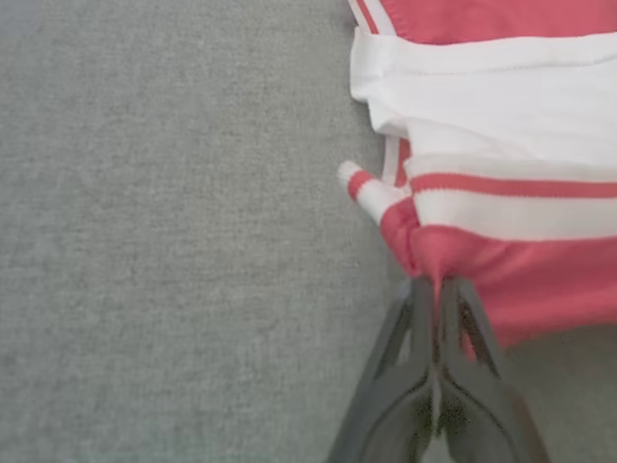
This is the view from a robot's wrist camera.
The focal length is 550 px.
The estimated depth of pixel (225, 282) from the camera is 138 millimetres.
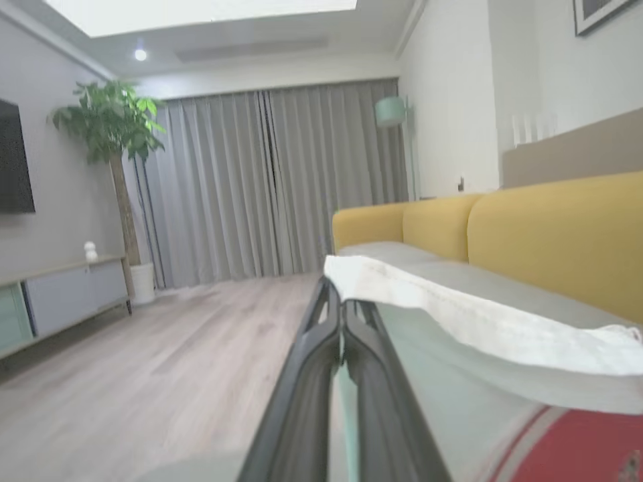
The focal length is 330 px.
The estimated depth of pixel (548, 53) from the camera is 1681 millimetres.
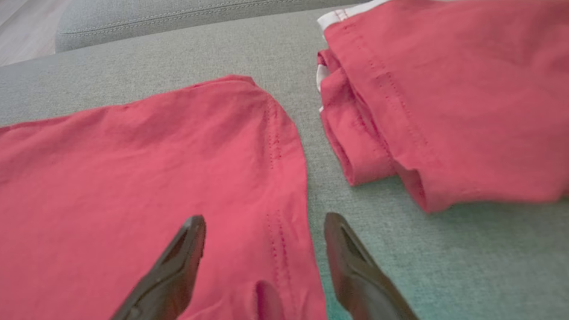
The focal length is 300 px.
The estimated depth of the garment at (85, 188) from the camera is 146 millimetres.
